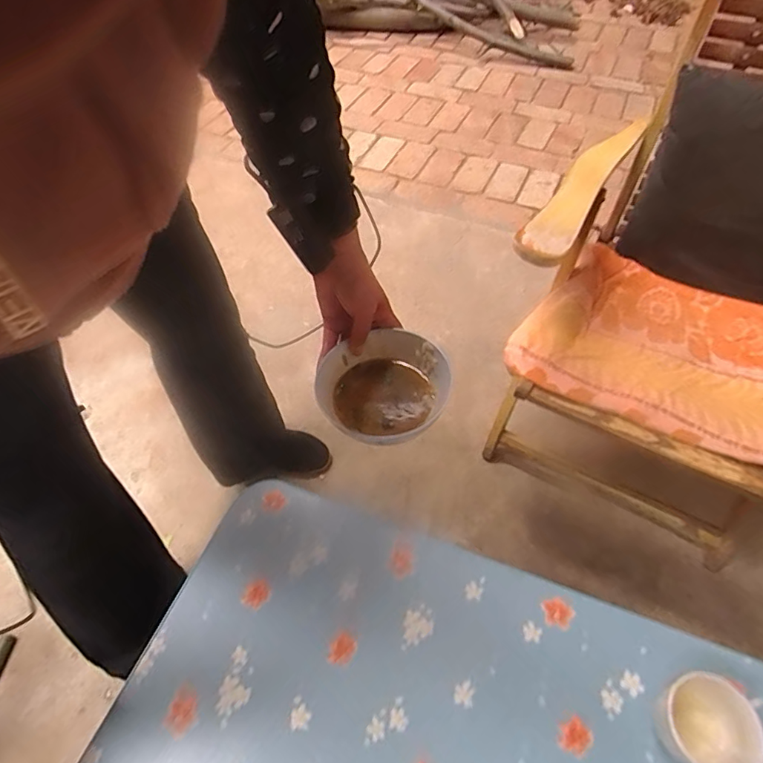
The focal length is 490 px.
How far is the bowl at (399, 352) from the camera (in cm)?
54.1
